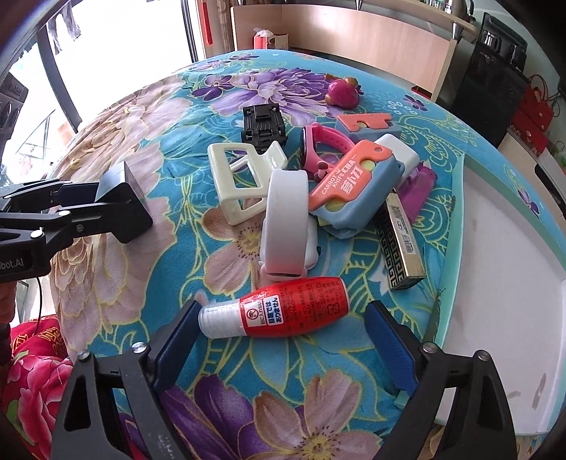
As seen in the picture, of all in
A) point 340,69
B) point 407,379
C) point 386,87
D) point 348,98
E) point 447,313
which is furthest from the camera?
point 340,69

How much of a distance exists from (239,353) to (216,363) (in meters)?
0.014

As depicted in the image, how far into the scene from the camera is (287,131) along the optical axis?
19.3 centimetres

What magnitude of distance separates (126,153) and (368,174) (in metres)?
0.255

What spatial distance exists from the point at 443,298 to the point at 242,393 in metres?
0.124

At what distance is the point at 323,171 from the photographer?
0.153 m

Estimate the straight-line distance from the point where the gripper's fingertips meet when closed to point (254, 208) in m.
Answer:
0.064

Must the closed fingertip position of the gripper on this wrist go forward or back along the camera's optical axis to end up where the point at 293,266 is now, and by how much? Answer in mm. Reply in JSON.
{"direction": "back", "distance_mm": 25}

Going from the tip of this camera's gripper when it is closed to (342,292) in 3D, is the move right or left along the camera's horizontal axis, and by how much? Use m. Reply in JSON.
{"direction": "right", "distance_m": 0.028}

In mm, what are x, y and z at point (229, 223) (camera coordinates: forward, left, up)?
(139, 35, 13)

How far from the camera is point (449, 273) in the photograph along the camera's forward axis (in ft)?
0.343

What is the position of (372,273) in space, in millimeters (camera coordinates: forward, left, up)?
(126, -56, -19)

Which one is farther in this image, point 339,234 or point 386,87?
point 386,87

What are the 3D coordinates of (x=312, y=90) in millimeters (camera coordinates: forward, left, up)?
(249, -44, 215)

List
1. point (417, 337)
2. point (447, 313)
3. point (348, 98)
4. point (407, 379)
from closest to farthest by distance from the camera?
1. point (407, 379)
2. point (447, 313)
3. point (417, 337)
4. point (348, 98)

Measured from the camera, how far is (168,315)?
0.113m

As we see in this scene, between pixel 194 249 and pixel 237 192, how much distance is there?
0.156 ft

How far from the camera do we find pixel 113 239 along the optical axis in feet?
0.447

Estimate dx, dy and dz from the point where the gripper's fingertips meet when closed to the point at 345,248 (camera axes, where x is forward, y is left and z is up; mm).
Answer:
(6, -40, 33)

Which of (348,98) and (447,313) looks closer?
(447,313)

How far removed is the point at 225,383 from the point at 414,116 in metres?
0.351

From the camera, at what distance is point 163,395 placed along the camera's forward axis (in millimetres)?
87

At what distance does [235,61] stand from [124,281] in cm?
45.9

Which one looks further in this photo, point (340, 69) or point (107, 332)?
point (340, 69)

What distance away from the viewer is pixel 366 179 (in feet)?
0.400

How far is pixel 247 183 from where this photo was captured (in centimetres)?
15.8

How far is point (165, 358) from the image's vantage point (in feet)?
0.215
